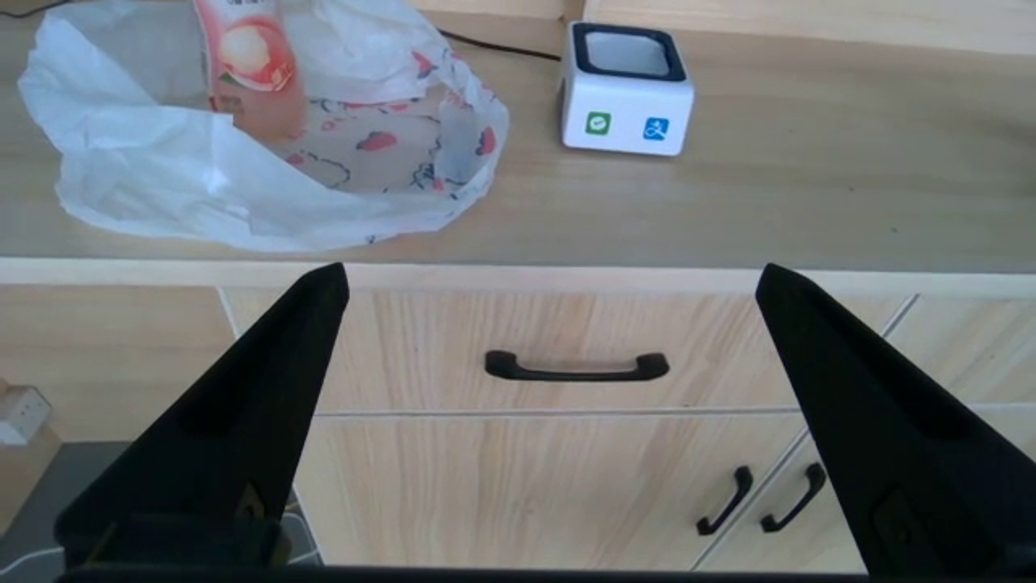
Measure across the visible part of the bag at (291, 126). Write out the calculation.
Physical size ~ 25.4 cm
Endpoints: (39, 126), (509, 126)
Apparent size = 509 - 39 = 470 px
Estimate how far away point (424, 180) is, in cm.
35.0
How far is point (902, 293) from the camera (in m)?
0.360
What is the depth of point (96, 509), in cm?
6.6
